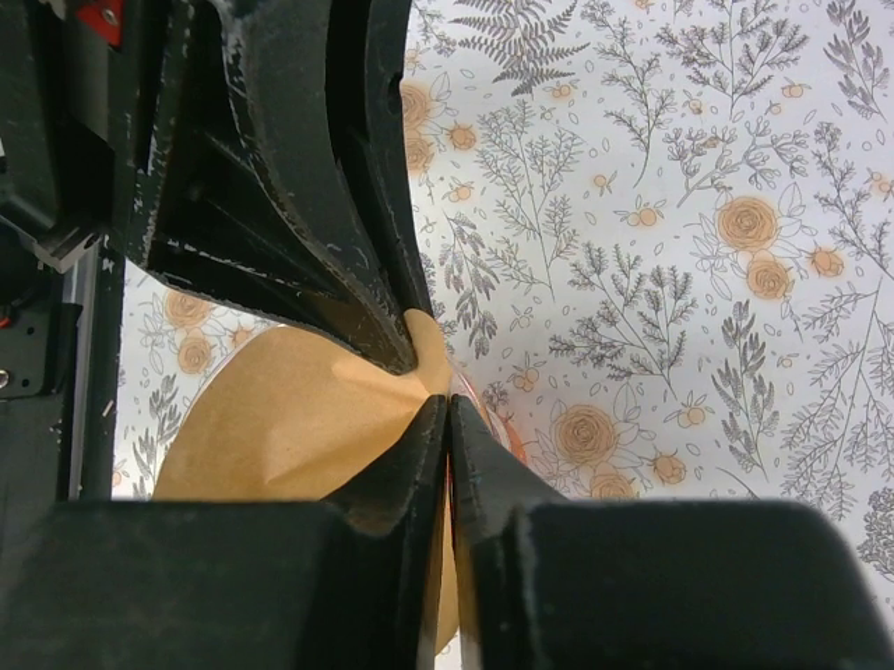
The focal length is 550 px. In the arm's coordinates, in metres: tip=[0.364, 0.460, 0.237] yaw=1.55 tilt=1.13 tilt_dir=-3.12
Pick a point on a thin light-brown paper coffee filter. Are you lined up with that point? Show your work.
Thin light-brown paper coffee filter: at (296, 415)
Going straight down, the gripper lands at: (446, 412)
Error right in the image ≈ -0.051 m
Error up in the image ≈ 0.002 m
Image right, in the arm's axes = (cos(yaw), sin(yaw)) = (cos(1.55), sin(1.55)) = (0.021, 1.000)
Image up, in the arm's axes = (-sin(yaw), cos(yaw)) = (-1.000, 0.021)
Move = error right * image right + error up * image up = -0.051 * (0.021, 1.000) + 0.002 * (-1.000, 0.021) = (-0.003, -0.051) m
New position = tip + move = (0.364, 0.460) + (-0.003, -0.051) = (0.361, 0.409) m
Distance to move = sqrt((-0.003)^2 + (-0.051)^2) = 0.051 m
Lined up (within 0.02 m)? 0.051 >= 0.02, so no
